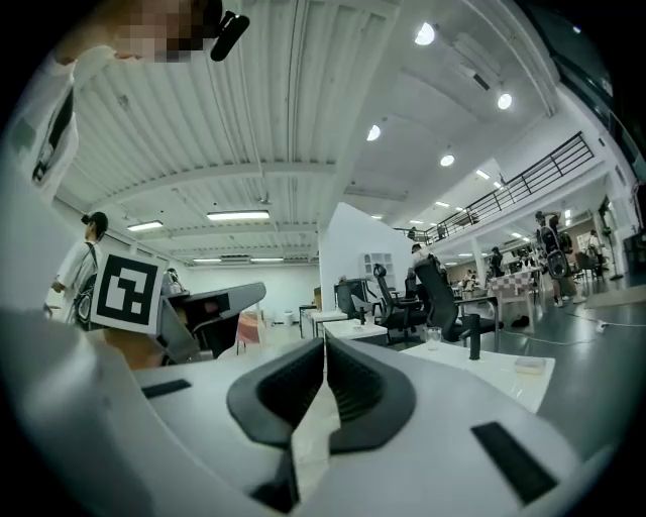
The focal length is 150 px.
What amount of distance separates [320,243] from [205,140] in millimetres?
2722

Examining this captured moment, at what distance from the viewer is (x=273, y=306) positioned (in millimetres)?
5185

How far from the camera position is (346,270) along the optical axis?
4079 mm

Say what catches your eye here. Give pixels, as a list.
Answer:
- clear cup (432,337)

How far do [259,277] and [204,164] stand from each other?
417.3 cm

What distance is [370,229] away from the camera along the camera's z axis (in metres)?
4.54

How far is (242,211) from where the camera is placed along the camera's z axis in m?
2.47

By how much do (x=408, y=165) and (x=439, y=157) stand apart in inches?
54.36

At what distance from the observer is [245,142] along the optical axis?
149.3cm

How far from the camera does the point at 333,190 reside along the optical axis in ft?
7.42

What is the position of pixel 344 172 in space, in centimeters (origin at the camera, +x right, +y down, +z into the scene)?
(25.8, -122.6, 190.8)

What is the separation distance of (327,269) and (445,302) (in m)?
2.48

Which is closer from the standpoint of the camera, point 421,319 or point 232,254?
point 421,319

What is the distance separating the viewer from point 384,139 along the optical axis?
433.7 centimetres

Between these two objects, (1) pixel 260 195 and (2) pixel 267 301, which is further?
(2) pixel 267 301

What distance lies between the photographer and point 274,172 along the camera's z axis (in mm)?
1860

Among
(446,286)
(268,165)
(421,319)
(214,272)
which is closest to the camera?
(446,286)

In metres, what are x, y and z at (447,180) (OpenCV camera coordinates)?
(5.364, -3.593, 5.204)
